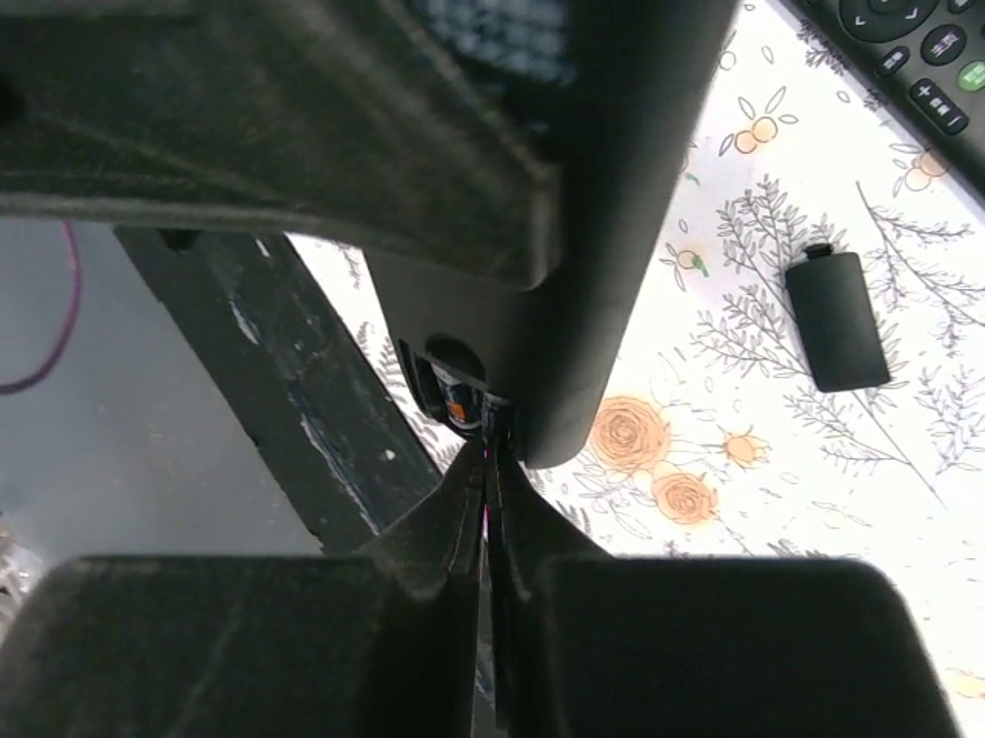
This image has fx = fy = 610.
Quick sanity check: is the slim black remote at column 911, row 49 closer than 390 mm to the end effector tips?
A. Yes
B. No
A
